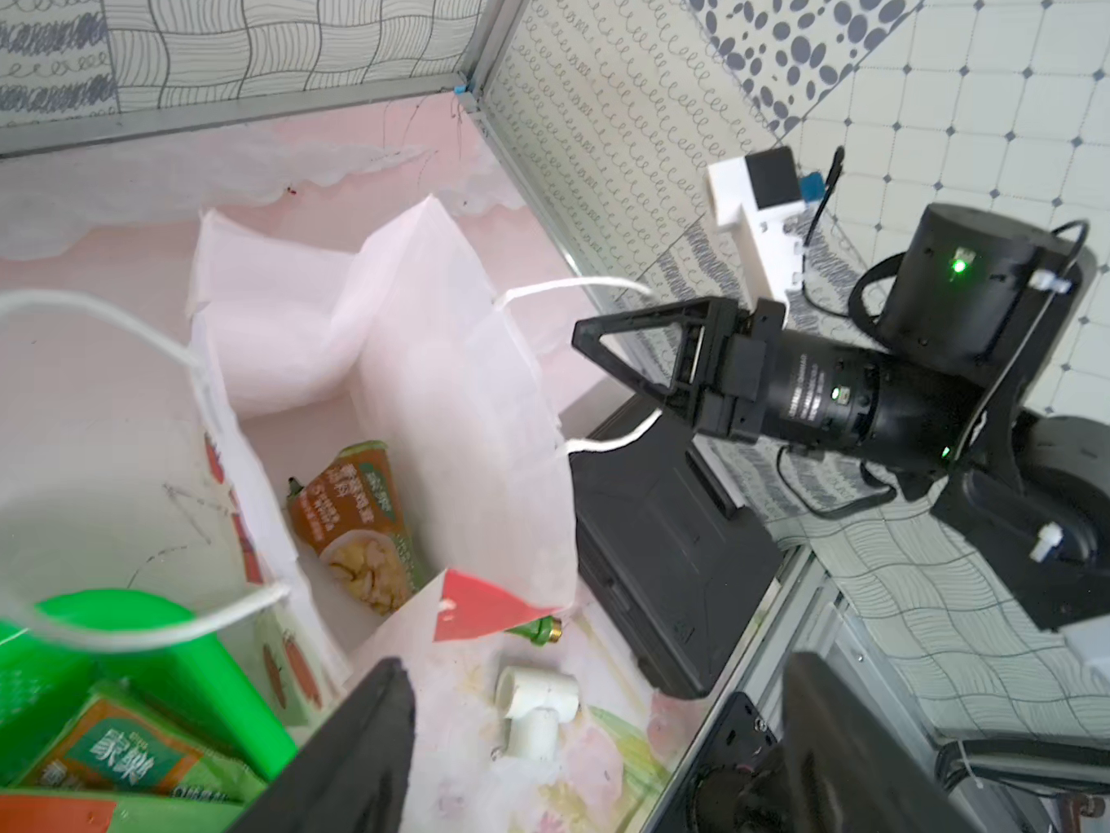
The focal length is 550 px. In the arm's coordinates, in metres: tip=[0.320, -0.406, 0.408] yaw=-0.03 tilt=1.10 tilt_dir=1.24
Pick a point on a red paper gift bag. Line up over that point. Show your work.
Red paper gift bag: at (451, 404)
Spot straight below the gripper: (319, 719)
Gap right in the picture ~ 0.015 m
Gap up in the picture ~ 0.152 m
Picture right, in the arm's axes = (cos(yaw), sin(yaw)) = (cos(-0.03), sin(-0.03)) = (1.000, -0.030)
Picture up, in the arm's axes = (-sin(yaw), cos(yaw)) = (0.030, 1.000)
Move = gap right * picture right + gap up * picture up = 0.015 * (1.000, -0.030) + 0.152 * (0.030, 1.000) = (0.020, 0.152) m
Goal = tip + move = (0.320, -0.406) + (0.020, 0.152) = (0.340, -0.254) m
Length of the move = sqrt(0.020**2 + 0.152**2) = 0.153 m
Lined up to begin with (within 0.02 m)? 0.153 >= 0.02, so no
